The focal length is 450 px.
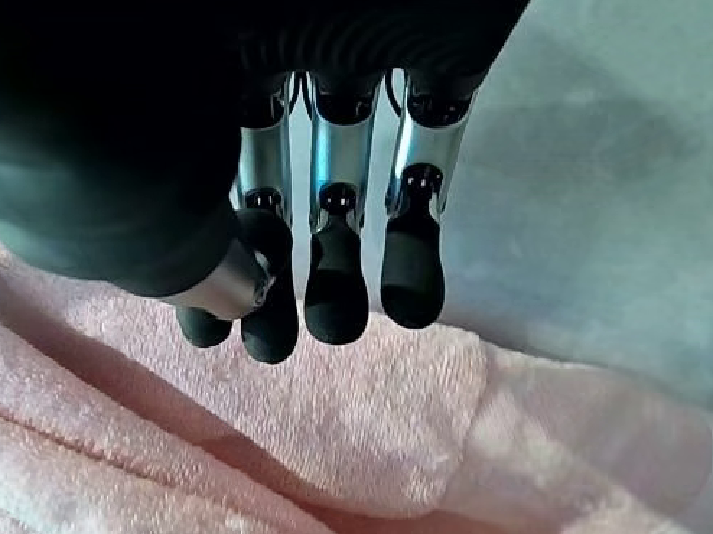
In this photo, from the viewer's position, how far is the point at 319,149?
12.6cm

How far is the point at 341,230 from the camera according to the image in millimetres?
129

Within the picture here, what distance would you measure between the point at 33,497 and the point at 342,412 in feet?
0.34

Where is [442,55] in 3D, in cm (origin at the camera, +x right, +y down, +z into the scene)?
(1.4, -3.5, 8.0)

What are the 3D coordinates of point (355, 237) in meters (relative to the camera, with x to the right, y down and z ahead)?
(0.000, -0.008, 0.131)

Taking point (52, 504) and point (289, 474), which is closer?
point (52, 504)

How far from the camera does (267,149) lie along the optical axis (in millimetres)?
121

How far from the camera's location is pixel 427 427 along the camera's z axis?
170 mm

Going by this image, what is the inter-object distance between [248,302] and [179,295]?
0.065 feet

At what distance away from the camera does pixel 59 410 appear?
5.21 inches

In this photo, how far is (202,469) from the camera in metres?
0.14

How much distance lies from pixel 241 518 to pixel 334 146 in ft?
0.38

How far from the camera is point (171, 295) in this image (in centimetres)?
7.4

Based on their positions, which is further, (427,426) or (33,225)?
(427,426)

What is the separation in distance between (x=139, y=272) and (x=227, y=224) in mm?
16

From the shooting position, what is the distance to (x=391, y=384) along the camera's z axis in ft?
0.56

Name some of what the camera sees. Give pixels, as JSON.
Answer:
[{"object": "towel", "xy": [231, 466]}]
